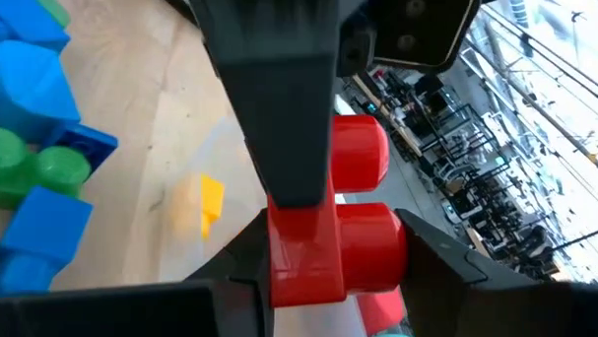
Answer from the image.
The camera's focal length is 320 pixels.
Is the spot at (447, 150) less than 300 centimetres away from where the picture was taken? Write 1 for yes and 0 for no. 0
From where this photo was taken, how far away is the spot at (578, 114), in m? 3.850 metres
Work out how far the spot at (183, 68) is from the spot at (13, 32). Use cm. 21.1 centimetres
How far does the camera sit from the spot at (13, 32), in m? 0.224 metres
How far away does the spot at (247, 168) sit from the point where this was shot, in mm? 422 millimetres
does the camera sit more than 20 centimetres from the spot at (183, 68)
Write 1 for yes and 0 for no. 1
